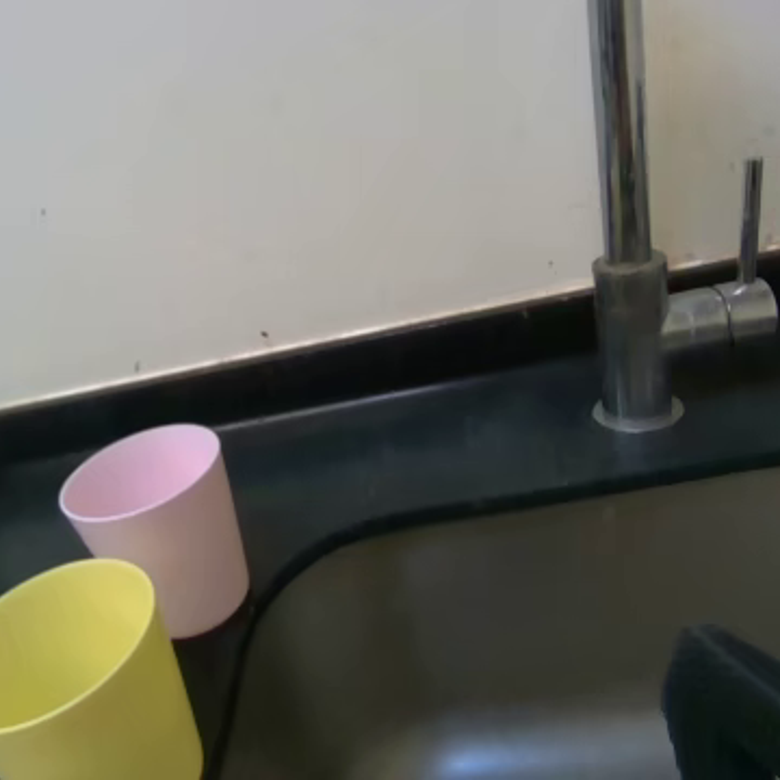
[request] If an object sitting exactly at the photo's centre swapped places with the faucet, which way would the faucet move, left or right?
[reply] left
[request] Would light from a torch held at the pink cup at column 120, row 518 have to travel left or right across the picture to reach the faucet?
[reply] right
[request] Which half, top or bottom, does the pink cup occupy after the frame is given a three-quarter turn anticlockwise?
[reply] top
